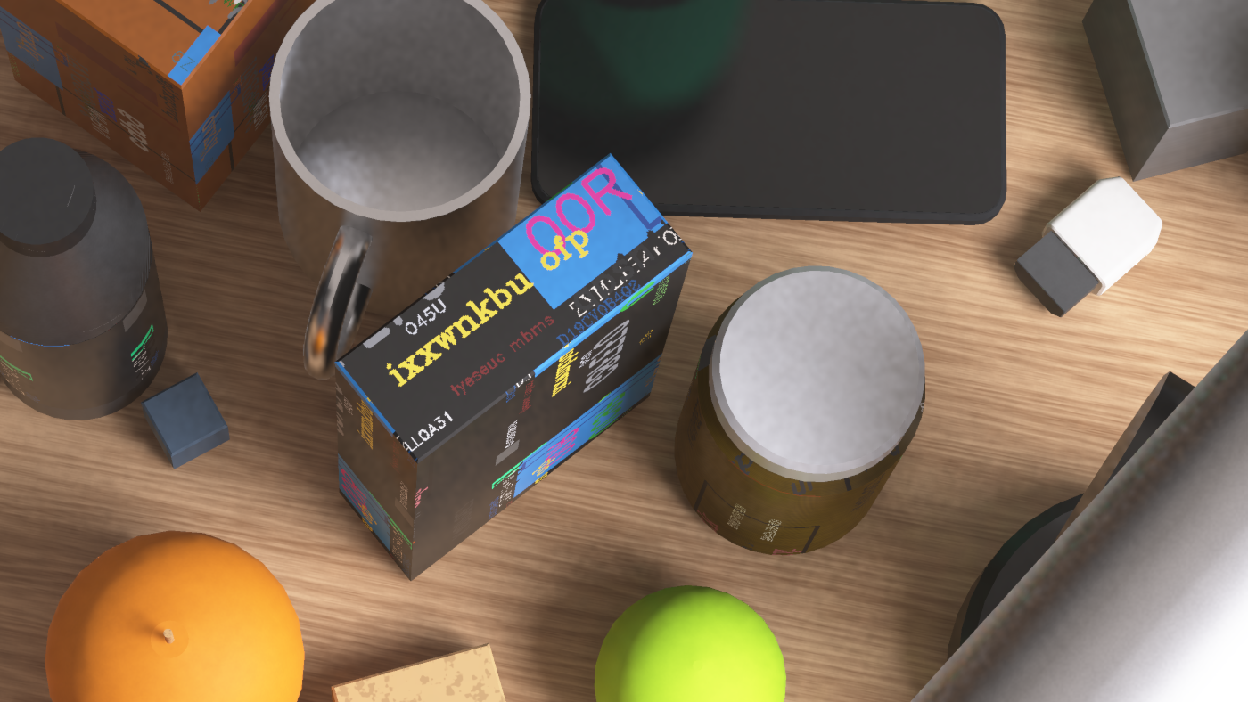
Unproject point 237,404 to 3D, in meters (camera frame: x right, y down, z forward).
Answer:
(-0.119, 0.017, 1.211)

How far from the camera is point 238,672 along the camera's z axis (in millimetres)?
1126

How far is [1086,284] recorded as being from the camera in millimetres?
1222

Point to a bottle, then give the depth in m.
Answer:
[75,283], 1.086 m

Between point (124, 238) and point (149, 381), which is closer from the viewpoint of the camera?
point (124, 238)

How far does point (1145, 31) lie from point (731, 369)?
0.614 feet

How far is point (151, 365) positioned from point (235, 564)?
0.278 ft

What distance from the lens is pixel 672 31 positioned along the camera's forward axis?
48.82 inches

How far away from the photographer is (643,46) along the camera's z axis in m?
1.238

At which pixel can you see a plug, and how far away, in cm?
[1089, 245], 122.3 cm

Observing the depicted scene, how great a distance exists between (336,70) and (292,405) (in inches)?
4.10

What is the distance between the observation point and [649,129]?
4.041 ft

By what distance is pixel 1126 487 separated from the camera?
31.72 inches

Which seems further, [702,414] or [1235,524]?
[702,414]

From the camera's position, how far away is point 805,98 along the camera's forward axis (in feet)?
4.060

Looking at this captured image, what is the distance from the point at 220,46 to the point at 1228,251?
0.335 meters

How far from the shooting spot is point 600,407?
1170mm

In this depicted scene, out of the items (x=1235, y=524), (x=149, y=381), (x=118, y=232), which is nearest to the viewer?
(x=1235, y=524)

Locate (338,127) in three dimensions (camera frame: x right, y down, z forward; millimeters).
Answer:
(-89, -70, 1230)
